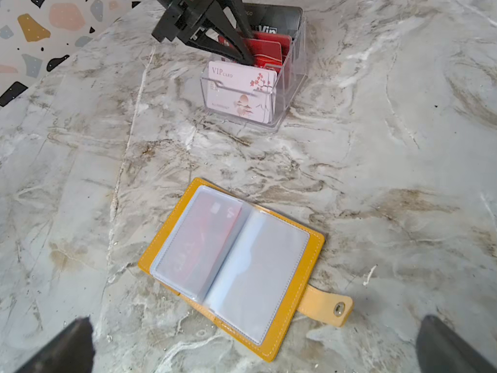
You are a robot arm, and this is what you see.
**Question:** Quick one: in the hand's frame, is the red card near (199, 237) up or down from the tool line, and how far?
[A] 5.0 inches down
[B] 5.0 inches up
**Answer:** [A]

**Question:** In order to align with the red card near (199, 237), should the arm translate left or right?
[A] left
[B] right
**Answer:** [A]

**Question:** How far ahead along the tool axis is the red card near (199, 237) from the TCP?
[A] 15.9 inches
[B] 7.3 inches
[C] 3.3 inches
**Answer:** [B]

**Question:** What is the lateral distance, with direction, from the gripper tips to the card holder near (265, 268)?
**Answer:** 0.4 inches right

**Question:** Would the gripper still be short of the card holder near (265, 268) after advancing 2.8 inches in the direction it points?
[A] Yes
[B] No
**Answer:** [A]

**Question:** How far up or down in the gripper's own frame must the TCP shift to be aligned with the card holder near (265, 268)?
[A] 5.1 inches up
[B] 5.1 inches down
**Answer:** [B]

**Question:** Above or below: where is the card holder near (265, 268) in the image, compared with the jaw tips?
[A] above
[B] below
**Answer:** [A]

